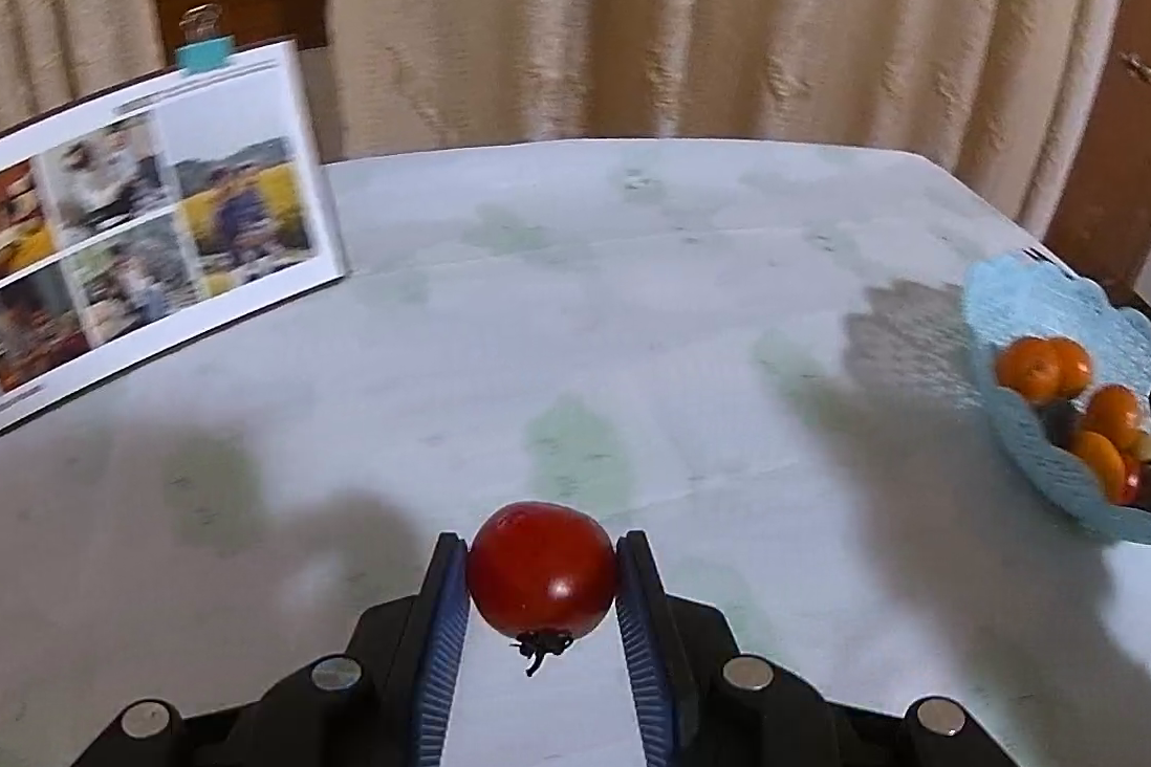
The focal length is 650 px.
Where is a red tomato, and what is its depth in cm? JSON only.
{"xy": [539, 563], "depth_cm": 11.5}
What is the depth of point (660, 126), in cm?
64.6
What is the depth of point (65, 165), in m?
0.238
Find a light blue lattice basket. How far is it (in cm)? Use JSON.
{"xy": [1011, 298], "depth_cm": 31.7}
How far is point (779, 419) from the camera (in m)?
0.286
